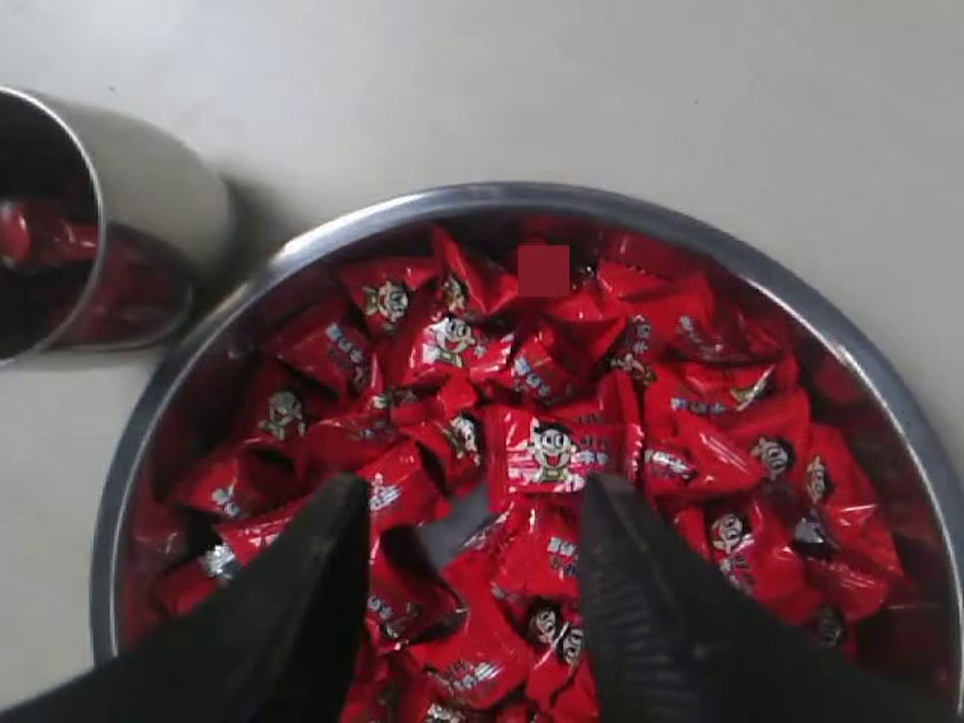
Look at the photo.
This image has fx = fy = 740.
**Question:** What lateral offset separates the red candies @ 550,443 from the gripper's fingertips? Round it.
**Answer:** The arm's lateral step to align the jaws with the red candies @ 550,443 is 0.02 m to the right.

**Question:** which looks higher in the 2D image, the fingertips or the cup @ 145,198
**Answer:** The cup @ 145,198 is higher in the 2D image.

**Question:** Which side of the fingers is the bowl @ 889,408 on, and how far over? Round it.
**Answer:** Measured sideways from the fingers, the position of the bowl @ 889,408 is 0.10 m to the right.

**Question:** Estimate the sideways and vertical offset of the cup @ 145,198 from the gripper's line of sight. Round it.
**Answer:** Aiming the tool tip at the cup @ 145,198 without moving forward requires 0.08 m to the left and 0.04 m up.

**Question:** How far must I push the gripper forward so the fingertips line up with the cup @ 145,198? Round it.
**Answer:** The along-axis distance from the fingertips to the cup @ 145,198 works out to 0.08 m.

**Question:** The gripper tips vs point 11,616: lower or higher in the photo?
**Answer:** In the photo, the gripper tips appear higher than point 11,616.

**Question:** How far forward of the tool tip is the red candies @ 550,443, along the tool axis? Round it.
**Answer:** The gripper's remaining advance to be level with the red candies @ 550,443 is 0.07 m.

